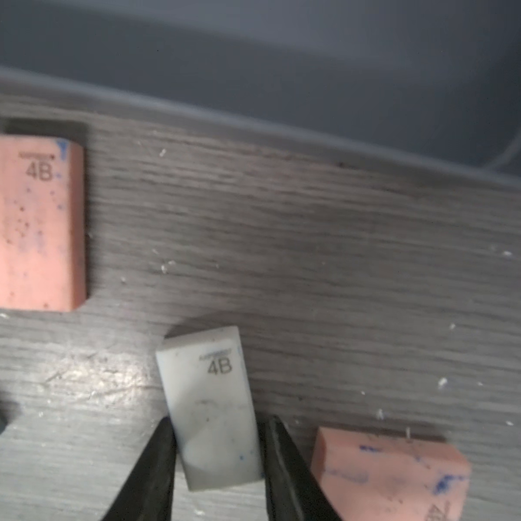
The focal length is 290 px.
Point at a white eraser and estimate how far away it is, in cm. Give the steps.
Pixel: (201, 359)
Edge pixels: (171, 417), (251, 402)
Span in pixels = sqrt((251 - 171)**2 + (417 - 402)**2) = 81 px
True span ~ 2.3 cm
Distance from the camera = focal length * true span / span in pixels = 290 * 2.3 / 81 = 8.2 cm
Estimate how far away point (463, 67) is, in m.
0.076
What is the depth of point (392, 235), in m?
0.085
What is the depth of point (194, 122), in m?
0.076
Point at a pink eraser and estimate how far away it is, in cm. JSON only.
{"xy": [30, 167], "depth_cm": 7.6}
